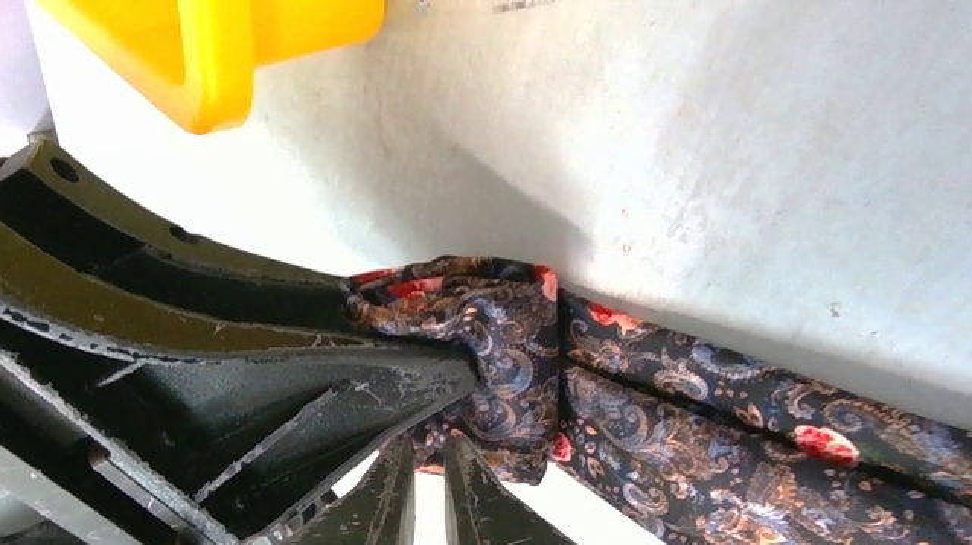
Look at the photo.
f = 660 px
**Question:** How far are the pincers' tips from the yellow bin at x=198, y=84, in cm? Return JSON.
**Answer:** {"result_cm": 9.4}

